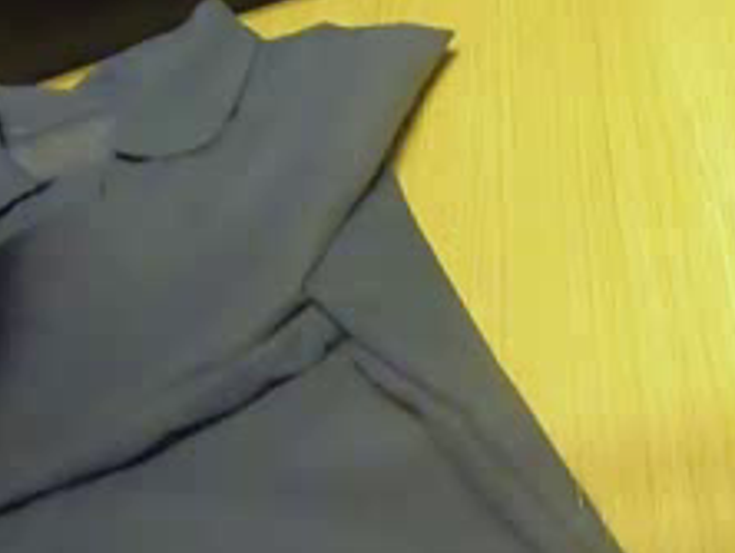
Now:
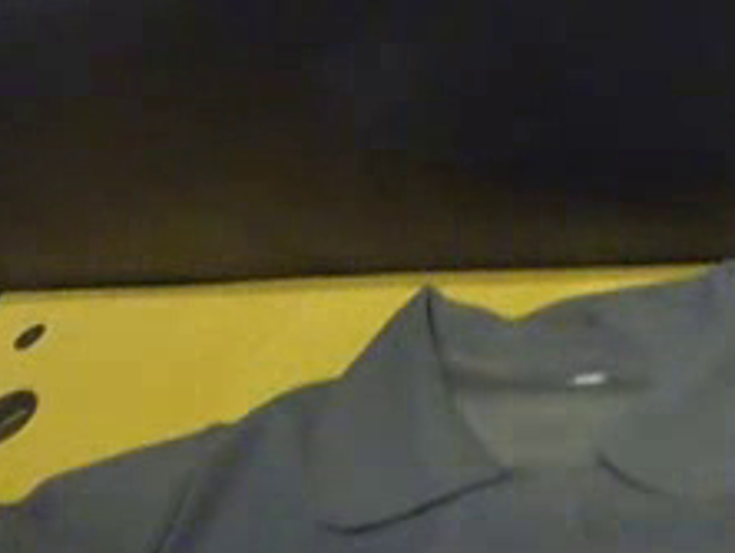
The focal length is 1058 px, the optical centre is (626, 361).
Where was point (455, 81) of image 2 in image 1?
out of view
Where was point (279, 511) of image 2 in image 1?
out of view
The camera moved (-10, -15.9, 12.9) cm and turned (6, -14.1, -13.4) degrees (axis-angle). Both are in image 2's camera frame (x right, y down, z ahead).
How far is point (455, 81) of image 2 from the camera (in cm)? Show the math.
Same point in image 1: out of view, so can't triangulate
Depth ≈ 42.9 cm
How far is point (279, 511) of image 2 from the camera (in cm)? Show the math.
Same point in image 1: out of view, so can't triangulate
Depth ≈ 44.3 cm
